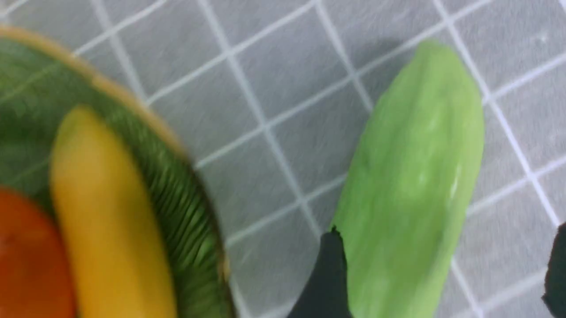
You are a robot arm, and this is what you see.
Question: What's the camera's distance to the point at (541, 55), in m?
Answer: 0.163 m

Question: What's the distance from my viewpoint to the point at (134, 54), in m?
Answer: 0.180 m

Question: depth of the point at (235, 106) relative to the point at (383, 225), how much more
Use m.
Answer: 0.045 m

Question: Find the depth of the point at (541, 208). Use m.
Answer: 0.160 m

Question: Guess how far the point at (335, 109) is from the lens. Use m.
Answer: 0.169 m

